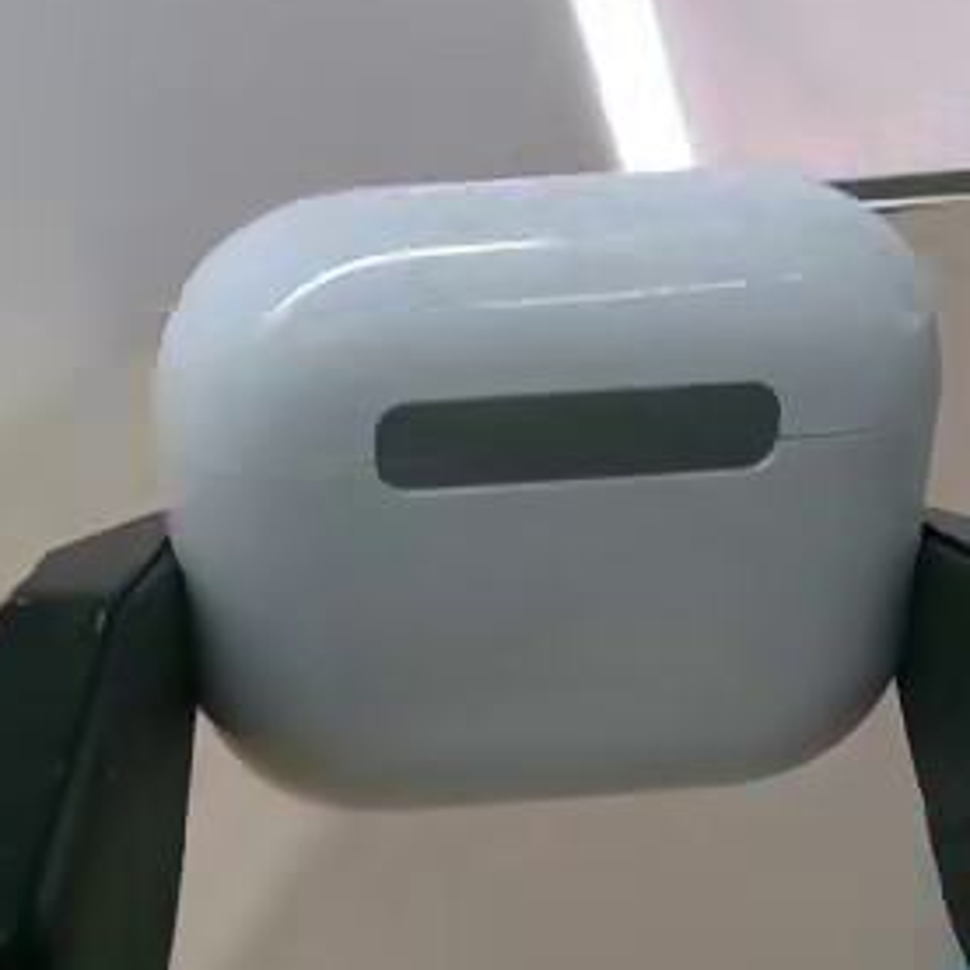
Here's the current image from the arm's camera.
the white case located at (467, 583) real width ... 47 millimeters.
